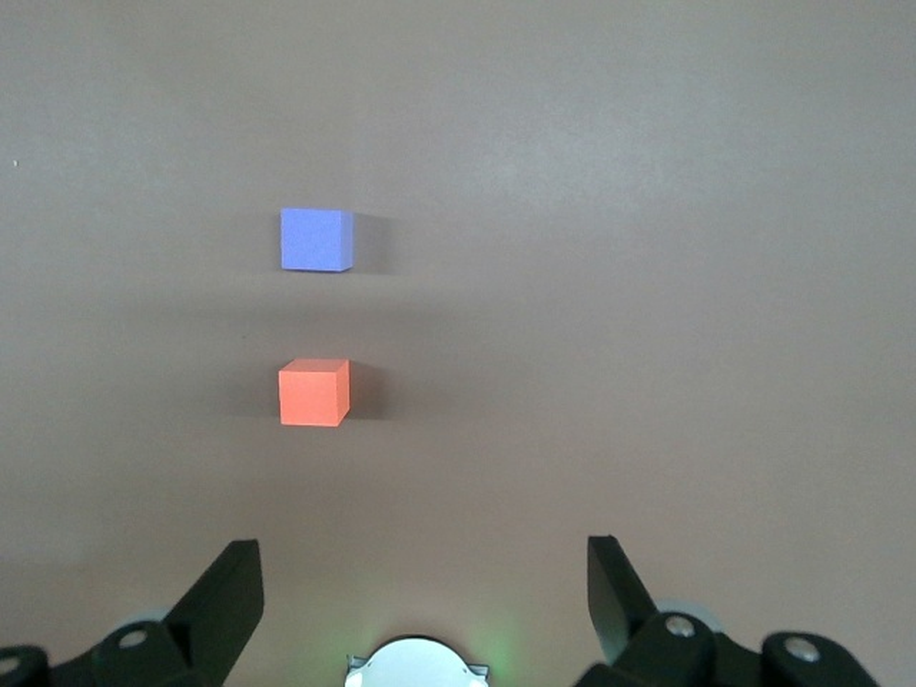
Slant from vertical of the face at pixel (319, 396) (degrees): 89°
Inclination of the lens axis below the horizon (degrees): 77°
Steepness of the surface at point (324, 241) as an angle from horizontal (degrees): 2°
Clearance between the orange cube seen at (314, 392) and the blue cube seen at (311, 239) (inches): 4.0 inches
